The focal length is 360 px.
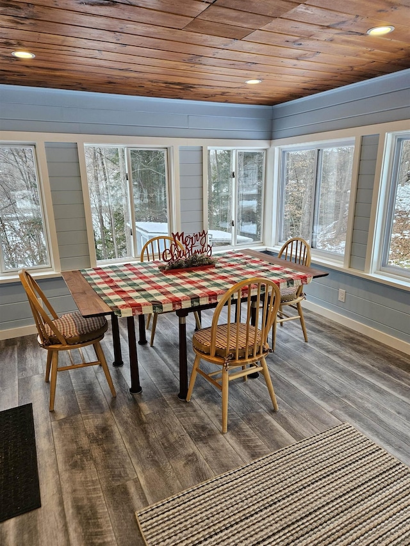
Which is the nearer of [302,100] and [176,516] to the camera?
[176,516]

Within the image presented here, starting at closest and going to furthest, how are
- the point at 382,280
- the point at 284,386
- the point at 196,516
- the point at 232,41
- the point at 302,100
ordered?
the point at 196,516, the point at 232,41, the point at 284,386, the point at 382,280, the point at 302,100

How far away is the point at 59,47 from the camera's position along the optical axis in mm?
2170

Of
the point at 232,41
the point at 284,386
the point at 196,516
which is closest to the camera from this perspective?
the point at 196,516

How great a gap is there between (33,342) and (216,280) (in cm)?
203

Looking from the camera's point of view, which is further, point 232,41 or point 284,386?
point 284,386

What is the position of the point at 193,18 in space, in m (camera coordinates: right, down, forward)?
(-0.06, -1.26, 1.78)

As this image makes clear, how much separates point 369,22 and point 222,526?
258 centimetres

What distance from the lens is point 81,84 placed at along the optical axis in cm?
312

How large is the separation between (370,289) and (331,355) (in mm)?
797

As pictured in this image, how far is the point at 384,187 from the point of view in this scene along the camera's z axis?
3207mm

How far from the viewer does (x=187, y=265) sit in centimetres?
290

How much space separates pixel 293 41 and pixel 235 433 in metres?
2.37

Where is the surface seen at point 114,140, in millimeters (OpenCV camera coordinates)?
(-910, -1341, 3646)

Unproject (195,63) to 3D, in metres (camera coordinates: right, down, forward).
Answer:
(-0.07, -1.48, 2.55)

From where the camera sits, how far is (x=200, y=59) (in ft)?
8.08

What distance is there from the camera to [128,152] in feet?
12.6

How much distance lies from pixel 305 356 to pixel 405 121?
2.09 m

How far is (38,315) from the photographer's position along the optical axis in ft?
7.73

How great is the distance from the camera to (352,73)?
2.92 m

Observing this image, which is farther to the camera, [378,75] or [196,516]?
[378,75]

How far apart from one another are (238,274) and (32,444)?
5.71 ft

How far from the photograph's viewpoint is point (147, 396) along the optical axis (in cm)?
260
